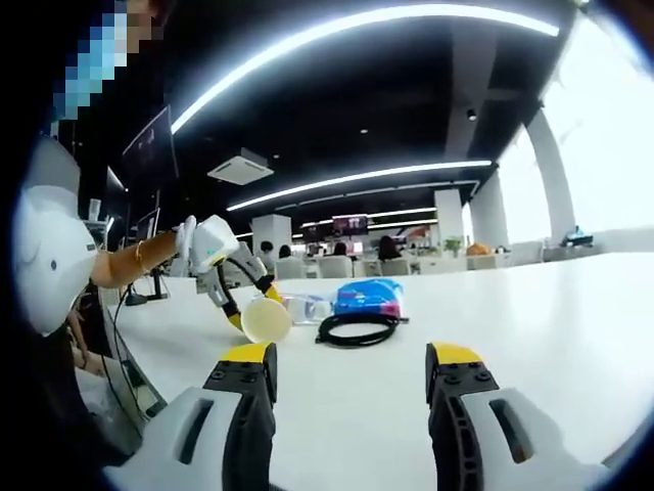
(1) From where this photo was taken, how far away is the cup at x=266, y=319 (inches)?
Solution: roughly 11.7 in
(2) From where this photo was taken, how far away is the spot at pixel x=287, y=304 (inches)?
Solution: roughly 16.0 in
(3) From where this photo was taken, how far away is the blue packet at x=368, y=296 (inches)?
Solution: roughly 17.3 in
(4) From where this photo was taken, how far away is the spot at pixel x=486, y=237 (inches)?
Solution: roughly 175.6 in
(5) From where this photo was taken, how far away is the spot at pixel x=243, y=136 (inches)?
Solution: roughly 111.6 in
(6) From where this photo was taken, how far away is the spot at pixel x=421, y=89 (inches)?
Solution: roughly 85.5 in
